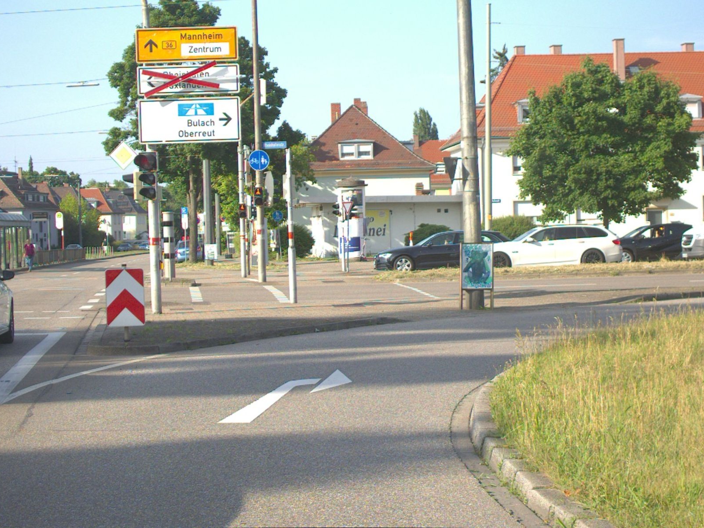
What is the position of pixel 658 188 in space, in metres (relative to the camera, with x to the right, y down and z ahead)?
(13.88, -3.38, 68.48)

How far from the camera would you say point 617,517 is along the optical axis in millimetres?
7493

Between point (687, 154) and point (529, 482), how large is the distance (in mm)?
63806

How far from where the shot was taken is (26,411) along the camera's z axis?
13.4 metres

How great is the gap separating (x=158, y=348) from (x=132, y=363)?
5.13 feet

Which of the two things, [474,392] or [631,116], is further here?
[631,116]

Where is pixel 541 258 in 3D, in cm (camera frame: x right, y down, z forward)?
(587, -16, 4685)

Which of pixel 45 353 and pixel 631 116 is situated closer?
pixel 45 353

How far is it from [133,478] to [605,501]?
129 inches

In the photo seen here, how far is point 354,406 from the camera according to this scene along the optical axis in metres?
13.7

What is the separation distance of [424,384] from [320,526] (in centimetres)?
747

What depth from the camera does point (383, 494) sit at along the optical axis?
354 inches

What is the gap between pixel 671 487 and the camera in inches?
315

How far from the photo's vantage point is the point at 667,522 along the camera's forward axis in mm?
7064

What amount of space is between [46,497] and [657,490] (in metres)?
3.62

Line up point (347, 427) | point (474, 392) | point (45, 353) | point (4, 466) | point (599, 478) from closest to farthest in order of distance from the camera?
point (599, 478) < point (4, 466) < point (347, 427) < point (474, 392) < point (45, 353)

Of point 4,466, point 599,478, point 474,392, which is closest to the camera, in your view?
point 599,478

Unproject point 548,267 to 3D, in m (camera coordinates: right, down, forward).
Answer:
(5.49, 0.11, 42.22)

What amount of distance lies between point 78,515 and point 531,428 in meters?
3.23

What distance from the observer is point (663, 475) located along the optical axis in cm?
827

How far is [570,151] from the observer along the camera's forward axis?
70338 millimetres

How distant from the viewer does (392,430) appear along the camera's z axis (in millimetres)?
12011
